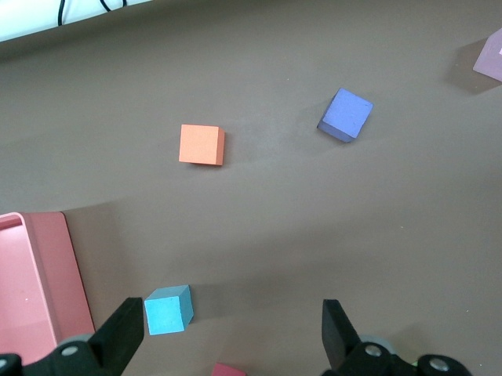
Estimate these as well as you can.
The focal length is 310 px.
Operator: Measure the straight-line distance from the blue block located at (x=346, y=115) to the pink tray located at (x=45, y=285). Measure in cm.
Robot: 54.1
Operator: Teleop here, how wide is the blue block located at (x=346, y=115) so I can set the jaws? Measure in cm.
Robot: 5.9
Operator: What depth does the camera see the blue block located at (x=346, y=115) at? Measure in cm.
Robot: 46.7
